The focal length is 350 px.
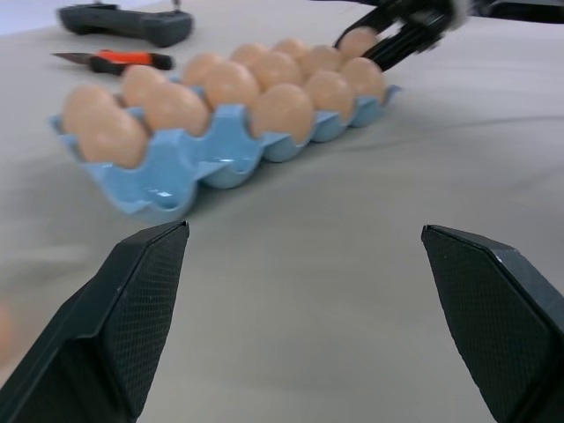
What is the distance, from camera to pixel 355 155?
10.49 inches

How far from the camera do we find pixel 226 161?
0.701 feet

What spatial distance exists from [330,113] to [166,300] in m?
0.19

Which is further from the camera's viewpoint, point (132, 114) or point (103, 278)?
point (132, 114)

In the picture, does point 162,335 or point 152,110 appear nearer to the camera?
point 162,335

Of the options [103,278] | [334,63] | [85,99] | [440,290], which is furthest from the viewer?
[334,63]

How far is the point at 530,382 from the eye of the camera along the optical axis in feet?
0.20

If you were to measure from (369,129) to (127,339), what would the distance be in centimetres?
26.9

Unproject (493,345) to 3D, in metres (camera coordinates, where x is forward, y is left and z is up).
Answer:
(0.070, -0.043, -0.027)

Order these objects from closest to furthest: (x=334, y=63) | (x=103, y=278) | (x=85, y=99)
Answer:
(x=103, y=278)
(x=85, y=99)
(x=334, y=63)

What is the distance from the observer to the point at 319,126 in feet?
0.82

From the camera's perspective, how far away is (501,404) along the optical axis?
0.07 metres

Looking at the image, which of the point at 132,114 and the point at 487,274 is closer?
the point at 487,274

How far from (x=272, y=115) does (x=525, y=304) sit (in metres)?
0.18

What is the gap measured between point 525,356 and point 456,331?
0.88 inches

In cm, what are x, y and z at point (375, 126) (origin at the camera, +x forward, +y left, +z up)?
(29.8, -8.1, 7.4)

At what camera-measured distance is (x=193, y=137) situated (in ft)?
0.71

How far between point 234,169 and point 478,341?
0.558ft

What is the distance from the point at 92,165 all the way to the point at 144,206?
4.1cm

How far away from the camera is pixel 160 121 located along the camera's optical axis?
22.1 centimetres

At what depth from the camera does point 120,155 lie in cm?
19.5

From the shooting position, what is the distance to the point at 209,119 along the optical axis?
23.5 cm

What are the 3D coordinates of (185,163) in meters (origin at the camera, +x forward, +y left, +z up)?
(0.202, 0.055, 0.029)
